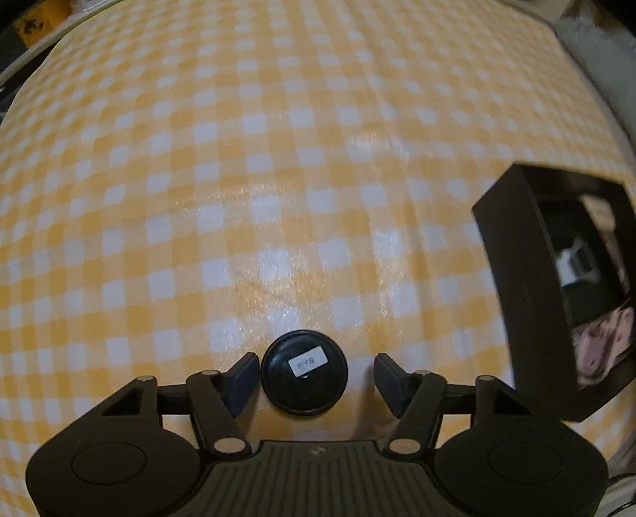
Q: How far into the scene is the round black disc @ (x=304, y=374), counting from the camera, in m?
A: 0.158 meters.
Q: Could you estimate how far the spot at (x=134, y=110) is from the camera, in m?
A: 0.191 meters.
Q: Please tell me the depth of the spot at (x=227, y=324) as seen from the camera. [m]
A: 0.176 meters.
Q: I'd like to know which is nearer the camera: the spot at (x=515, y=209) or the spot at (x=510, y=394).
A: The spot at (x=510, y=394).
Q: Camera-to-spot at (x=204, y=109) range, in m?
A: 0.199 meters.
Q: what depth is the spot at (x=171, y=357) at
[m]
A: 0.167 meters.
